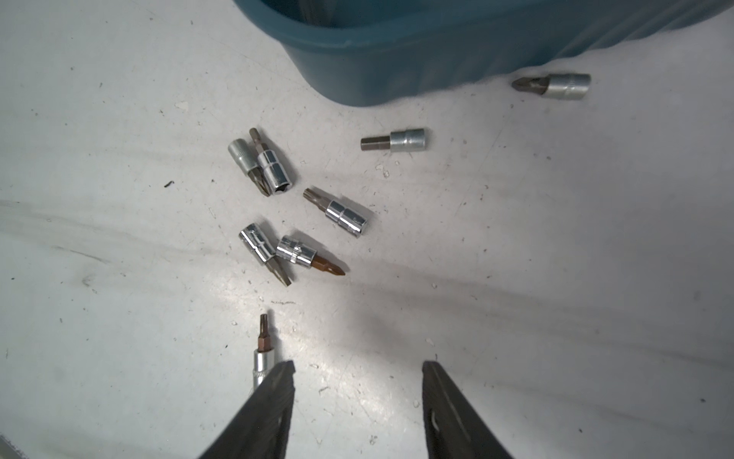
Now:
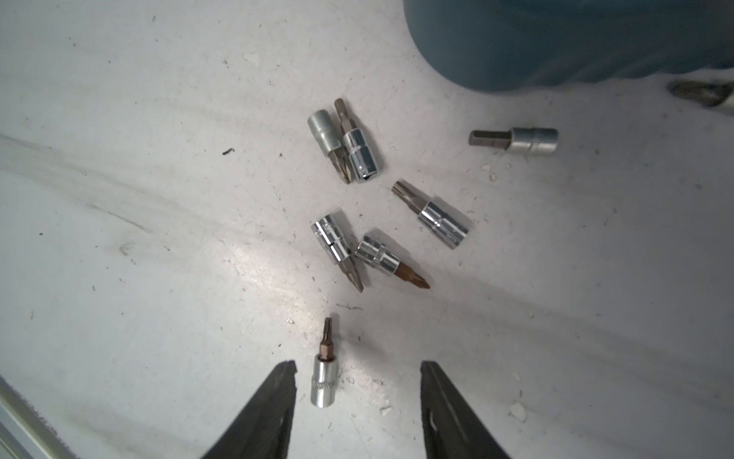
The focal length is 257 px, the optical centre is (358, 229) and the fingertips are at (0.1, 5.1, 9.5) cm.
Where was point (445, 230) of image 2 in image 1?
[346, 223]
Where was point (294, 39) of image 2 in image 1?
[215, 86]
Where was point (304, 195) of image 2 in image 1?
[235, 211]
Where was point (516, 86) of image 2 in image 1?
[385, 100]
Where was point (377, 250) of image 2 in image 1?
[295, 248]
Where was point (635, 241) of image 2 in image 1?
[508, 210]
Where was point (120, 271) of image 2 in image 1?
[84, 301]
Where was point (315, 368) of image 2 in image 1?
[255, 360]
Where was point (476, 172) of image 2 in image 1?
[372, 172]
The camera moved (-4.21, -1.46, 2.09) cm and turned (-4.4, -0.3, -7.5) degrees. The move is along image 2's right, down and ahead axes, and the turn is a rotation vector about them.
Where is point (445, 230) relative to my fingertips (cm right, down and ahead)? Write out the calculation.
In image 1: (346, 223)
Lens distortion: small
Corrected for the turn = (346, 223) rotated by (4.4, 0.3, 7.5) degrees = (349, 202)
Parallax in x = 349 − 445 = -96 px
Pixels from centre = 349 − 358 = -9 px
Depth = (focal length × move right − pixels from centre × move ahead) / parallax = (257 × (-4.21) − (-9) × 2.09) / (-96) = (-1081.97 − (-18.81)) / (-96) = -1063.16 / (-96) = 11.1 cm
Right of the camera = (x − centre x) × depth / focal length = (445 − 358) × 11.1 / 257 = 3.8 cm
Down from the camera = (y − centre y) × depth / focal length = (230 − 229) × 11.1 / 257 = 0.0 cm
From the fingertips = (right, down, depth) − fingertips = (3.8, 0.0, 11.1) − (0.1, 5.1, 9.5) = (3.7, -5.1, 1.6) cm
Would the fingertips close on that exact spot? no
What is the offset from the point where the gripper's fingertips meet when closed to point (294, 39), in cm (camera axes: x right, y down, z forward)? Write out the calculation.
In image 1: (215, 86)
Lens distortion: small
Corrected for the turn = (215, 86) rotated by (4.4, 0.3, 7.5) degrees = (232, 41)
Parallax in x = 232 − 294 = -62 px
Pixels from centre = 232 − 358 = -126 px
Depth = (focal length × move right − pixels from centre × move ahead) / parallax = (257 × (-4.21) − (-126) × 2.09) / (-62) = (-1081.97 − (-263.34)) / (-62) = -818.63 / (-62) = 13.2 cm
Right of the camera ≈ -3.3 cm
Down from the camera ≈ -9.1 cm
From the fingertips = (right, down, depth) − fingertips = (-3.3, -9.1, 13.2) − (0.1, 5.1, 9.5) = (-3.4, -14.2, 3.7) cm
Would the fingertips close on that exact spot? no
